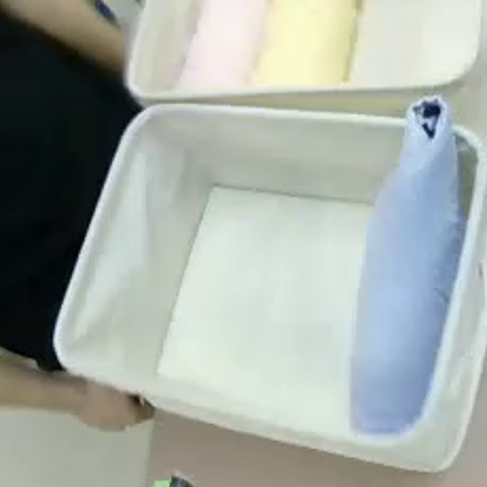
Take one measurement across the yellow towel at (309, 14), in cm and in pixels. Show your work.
Actual size ≈ 7.7 cm
Edge pixels: (272, 6), (354, 25)
Size in the image = √((354 - 272)² + (25 - 6)²) = 84 px
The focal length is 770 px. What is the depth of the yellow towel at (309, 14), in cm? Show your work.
Depth = focal length × actual size / size in the image = 770 × 7.7 / 84 = 70.6 cm
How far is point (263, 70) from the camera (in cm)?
63.9
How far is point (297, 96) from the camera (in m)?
0.55
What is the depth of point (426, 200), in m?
0.47
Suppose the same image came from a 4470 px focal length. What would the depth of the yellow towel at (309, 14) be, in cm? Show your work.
Depth = focal length × actual size / size in the image = 4470 × 7.7 / 84 = 409.8 cm
